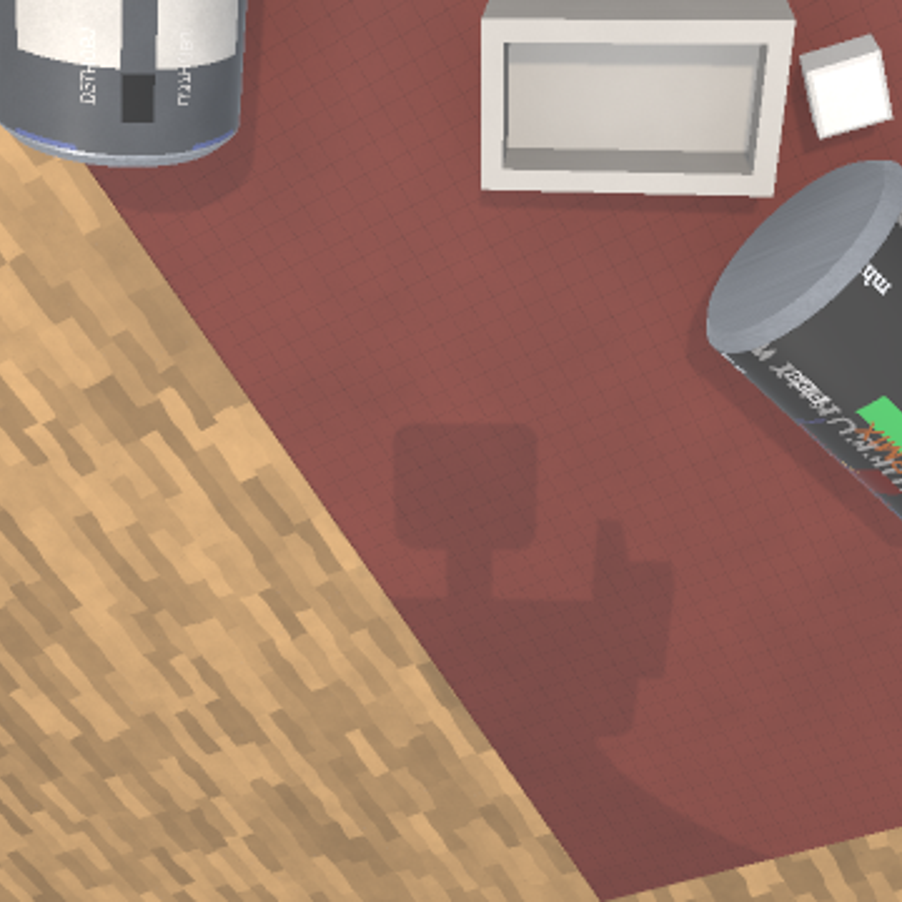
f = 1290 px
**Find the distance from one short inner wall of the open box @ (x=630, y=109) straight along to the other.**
7.5 centimeters

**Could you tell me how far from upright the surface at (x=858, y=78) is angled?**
89°

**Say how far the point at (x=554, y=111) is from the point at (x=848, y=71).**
8.7 centimeters

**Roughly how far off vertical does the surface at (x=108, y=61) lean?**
75°

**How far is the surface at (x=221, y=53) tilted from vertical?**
18°

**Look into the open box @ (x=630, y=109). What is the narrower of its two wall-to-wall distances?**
3.9 centimeters

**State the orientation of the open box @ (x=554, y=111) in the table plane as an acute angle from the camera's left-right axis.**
1°

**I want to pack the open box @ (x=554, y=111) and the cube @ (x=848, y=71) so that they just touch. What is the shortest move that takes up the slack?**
0.6 centimeters

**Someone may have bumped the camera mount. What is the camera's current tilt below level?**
57°

